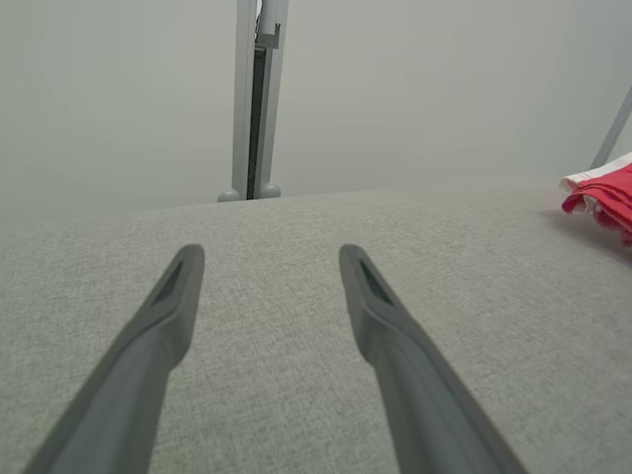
When pixel (358, 34) and pixel (567, 322) are compared by camera distance, the farther is pixel (358, 34).
In the depth comparison of pixel (95, 278) and pixel (277, 12), the closer one is pixel (95, 278).
Relative to the camera, pixel (1, 175) sits at a depth of 19.2 inches.
From the viewpoint of this photo, pixel (561, 399) is 6.6 inches away.
Pixel (1, 175) and pixel (358, 34) are 24.3 inches apart.
Pixel (41, 347) is at a depth of 5.8 inches.
The straight-line distance between pixel (41, 347) and pixel (567, 322) is 11.3 inches.
